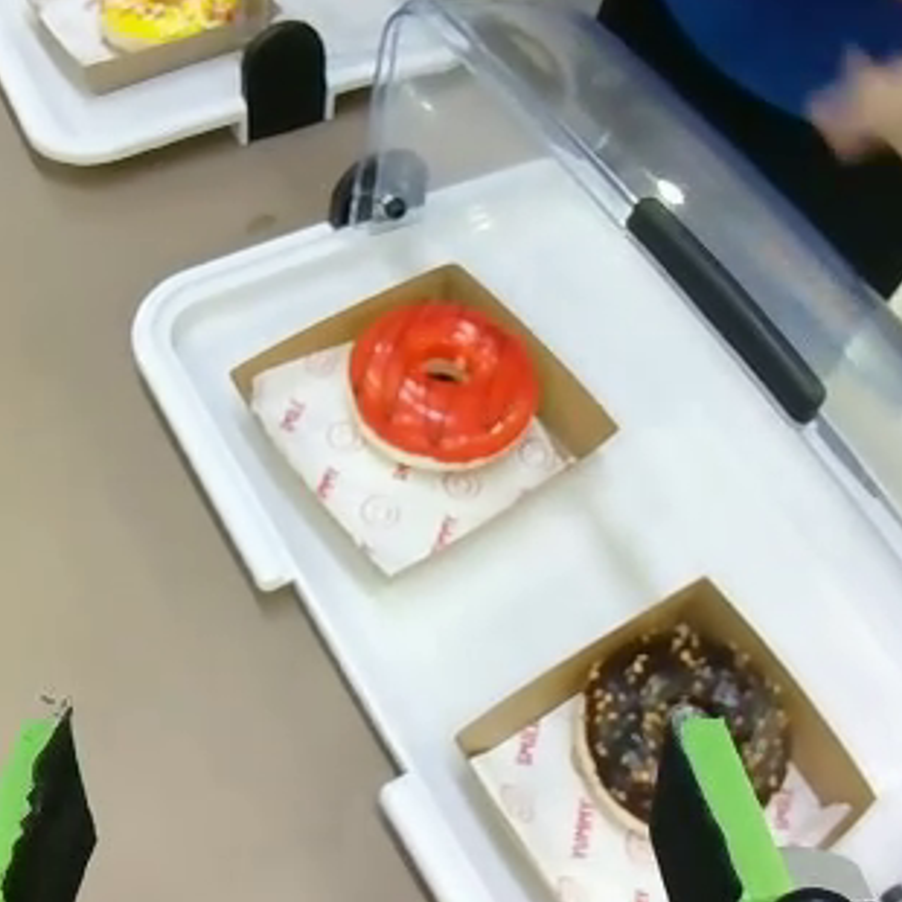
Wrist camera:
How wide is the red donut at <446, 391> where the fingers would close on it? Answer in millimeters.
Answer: approximately 88 mm
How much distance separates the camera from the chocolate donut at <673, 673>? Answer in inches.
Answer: approximately 16.6 in
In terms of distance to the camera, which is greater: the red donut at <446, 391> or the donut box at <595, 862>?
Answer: the red donut
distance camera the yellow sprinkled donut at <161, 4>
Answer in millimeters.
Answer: approximately 661 mm
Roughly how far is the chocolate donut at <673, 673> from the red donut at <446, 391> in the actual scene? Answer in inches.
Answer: approximately 6.5 in
